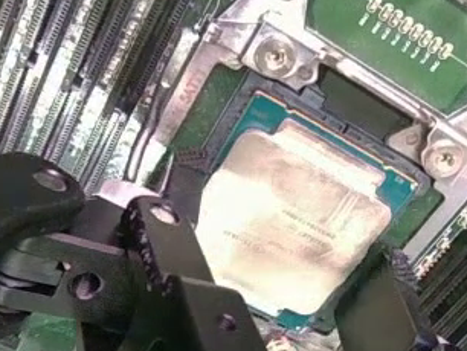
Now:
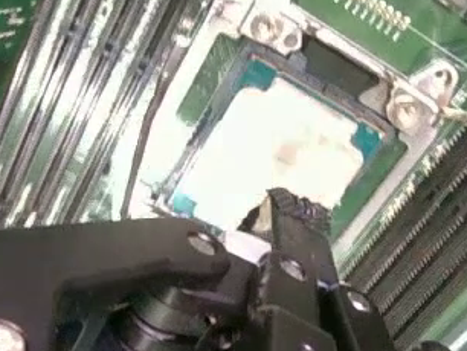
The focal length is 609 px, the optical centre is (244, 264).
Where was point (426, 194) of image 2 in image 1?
[465, 252]
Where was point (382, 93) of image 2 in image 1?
[415, 136]
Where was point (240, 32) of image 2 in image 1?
[241, 63]
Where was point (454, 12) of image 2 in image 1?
out of view
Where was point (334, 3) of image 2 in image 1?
[360, 27]
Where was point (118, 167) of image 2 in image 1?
hidden
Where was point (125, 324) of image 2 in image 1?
on the gripper
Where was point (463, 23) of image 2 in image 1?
out of view
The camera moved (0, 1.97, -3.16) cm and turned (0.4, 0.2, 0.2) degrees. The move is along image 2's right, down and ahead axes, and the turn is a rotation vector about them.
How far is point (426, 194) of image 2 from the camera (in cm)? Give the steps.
Same point in image 1: (465, 252)
Lens distortion: small
With the camera's turn undone = (465, 252) rotated by (-0.4, -0.2, -0.2) degrees = (463, 255)
Shift in y = 255 − 194 = 61 px
Pixels from centre = 255 − 264 = -9 px
Depth = (focal length × move down − pixels from centre × move ahead) / shift = (609 × 1.97 − (-9) × (-3.16)) / 61 = (1199.73 − 28.44) / 61 = 1171.29 / 61 = 19.2 cm
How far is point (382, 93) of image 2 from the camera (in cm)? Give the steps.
Same point in image 1: (415, 136)
Lens distortion: small
With the camera's turn undone = (415, 136) rotated by (-0.4, -0.2, -0.2) degrees = (412, 140)
Shift in y = 140 − 93 = 47 px
Pixels from centre = 140 − 264 = -124 px
Depth = (focal length × move down − pixels from centre × move ahead) / shift = (609 × 1.97 − (-124) × (-3.16)) / 47 = (1199.73 − 391.84) / 47 = 807.89 / 47 = 17.2 cm
